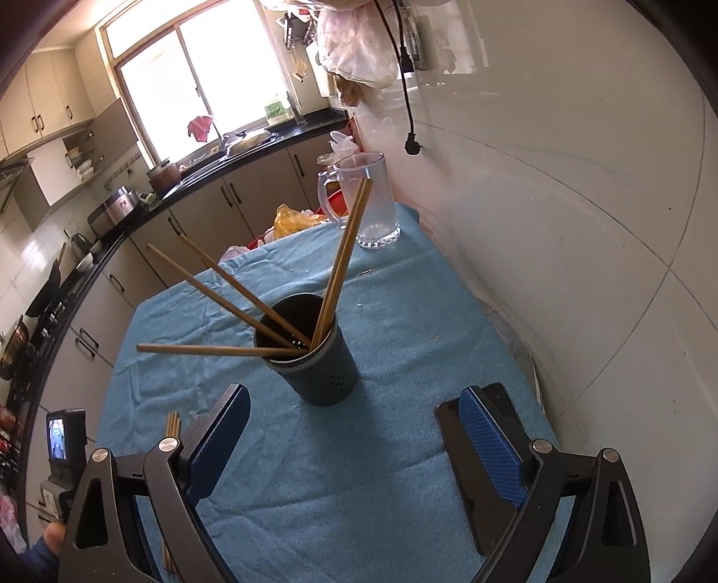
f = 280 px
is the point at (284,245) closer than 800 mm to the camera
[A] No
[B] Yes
[B]

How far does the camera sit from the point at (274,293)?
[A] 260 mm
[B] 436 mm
[B]

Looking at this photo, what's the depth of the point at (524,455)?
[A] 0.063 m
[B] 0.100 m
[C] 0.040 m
[A]

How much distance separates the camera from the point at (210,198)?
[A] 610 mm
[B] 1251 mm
[B]

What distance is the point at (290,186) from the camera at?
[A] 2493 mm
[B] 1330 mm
[B]

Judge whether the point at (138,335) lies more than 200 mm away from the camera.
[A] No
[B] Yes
[B]

